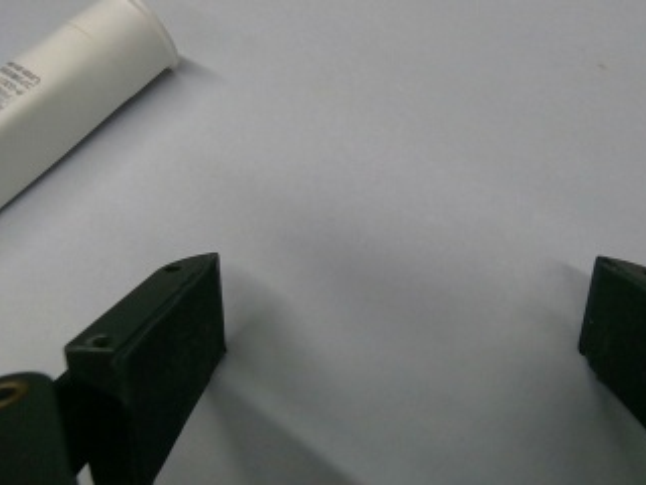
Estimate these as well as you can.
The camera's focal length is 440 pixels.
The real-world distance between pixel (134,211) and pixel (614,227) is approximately 12.9 cm.
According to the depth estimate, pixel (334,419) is 9.4 cm from the camera.
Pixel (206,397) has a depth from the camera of 9.8 cm.
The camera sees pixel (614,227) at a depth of 11.0 cm.
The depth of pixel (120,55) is 12.8 cm.
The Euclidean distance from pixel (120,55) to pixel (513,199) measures 11.7 cm.
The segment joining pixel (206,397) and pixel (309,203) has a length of 5.5 cm.
